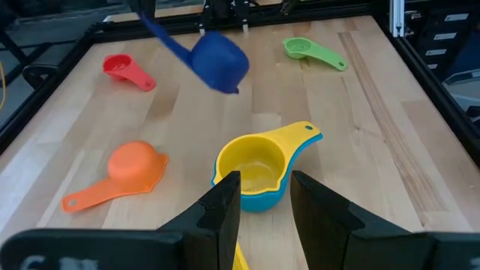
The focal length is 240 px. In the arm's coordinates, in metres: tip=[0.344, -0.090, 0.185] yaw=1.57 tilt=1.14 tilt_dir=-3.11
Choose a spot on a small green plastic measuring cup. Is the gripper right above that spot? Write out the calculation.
Small green plastic measuring cup: at (301, 47)
Going straight down, the gripper lands: below the picture
Error right in the picture ≈ 0.098 m
Error up in the picture ≈ 0.404 m
Picture right, in the arm's axes = (cos(yaw), sin(yaw)) = (cos(1.57), sin(1.57)) = (0.001, 1.000)
Picture up, in the arm's axes = (-sin(yaw), cos(yaw)) = (-1.000, 0.001)
Move = error right × picture right + error up × picture up = 0.098 × (0.001, 1.000) + 0.404 × (-1.000, 0.001) = (-0.404, 0.098) m
Goal = tip + move = (0.344, -0.090) + (-0.404, 0.098) = (-0.060, 0.008) m
Length of the move = √((-0.404)² + 0.098²) = 0.416 m
Lined up (within 0.02 m)? 0.416 ≥ 0.02, so no
